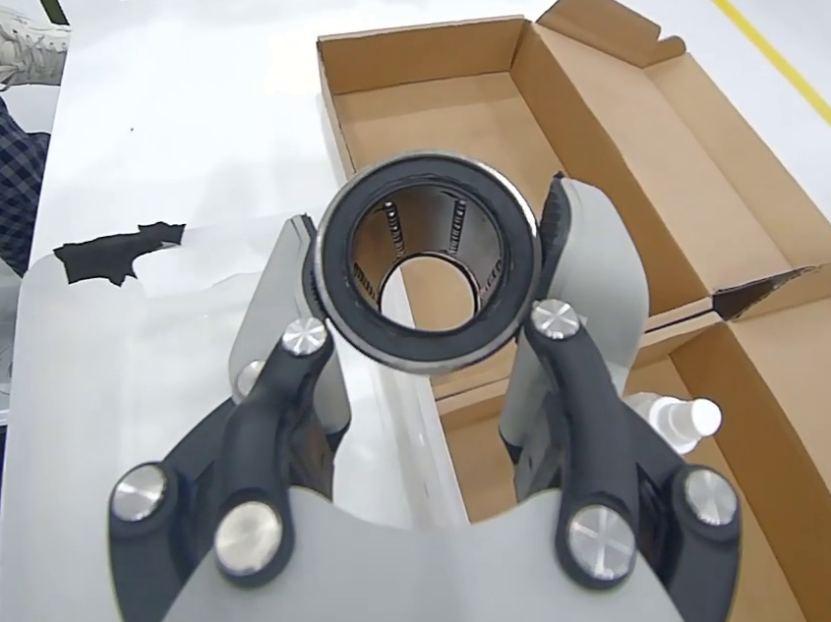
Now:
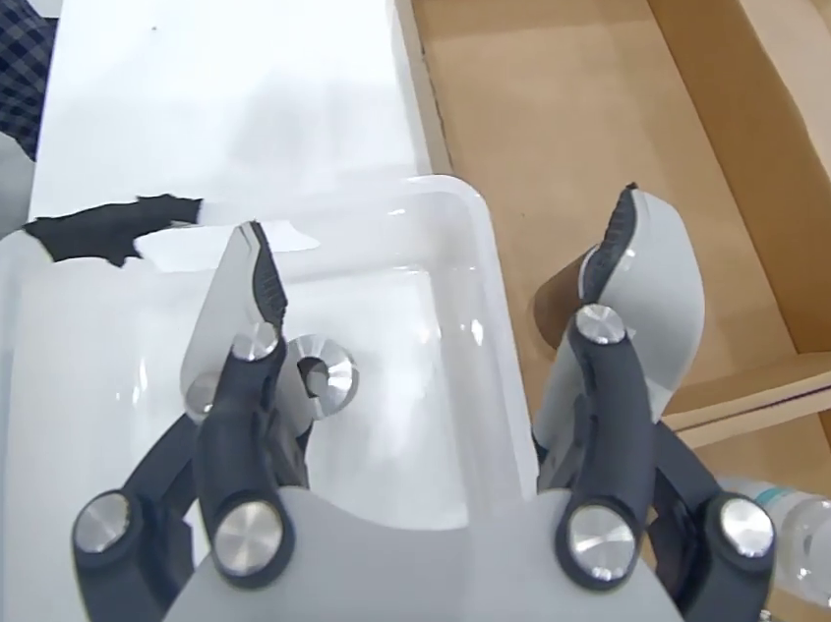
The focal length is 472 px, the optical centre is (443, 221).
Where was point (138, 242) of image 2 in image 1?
[135, 263]
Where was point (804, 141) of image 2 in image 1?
[623, 165]
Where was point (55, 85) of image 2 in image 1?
[49, 178]
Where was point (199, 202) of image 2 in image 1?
[182, 227]
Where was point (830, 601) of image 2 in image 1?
hidden
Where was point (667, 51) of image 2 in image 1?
[533, 118]
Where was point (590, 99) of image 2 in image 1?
[476, 156]
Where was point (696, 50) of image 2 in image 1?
[551, 114]
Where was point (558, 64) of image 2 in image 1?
[450, 133]
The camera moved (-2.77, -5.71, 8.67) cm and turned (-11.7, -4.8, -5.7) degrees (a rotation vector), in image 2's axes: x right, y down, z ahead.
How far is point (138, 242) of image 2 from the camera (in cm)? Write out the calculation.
In image 1: (135, 263)
Lens distortion: small
Without the rotation = (135, 263) rotated by (11.7, 4.8, 5.7) degrees = (188, 139)
Parallax in y = 139 − 242 = -103 px
Pixels from centre = 139 − 221 = -82 px
Depth = (focal length × move down − pixels from centre × move ahead) / parallax = (472 × (-5.71) − (-82) × 8.67) / (-103) = (-2695.12 − (-710.94)) / (-103) = -1984.18 / (-103) = 19.3 cm
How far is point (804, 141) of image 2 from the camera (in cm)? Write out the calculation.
In image 1: (623, 165)
Lens distortion: too large to triangulate
Depth by eye ≈ 26.4 cm
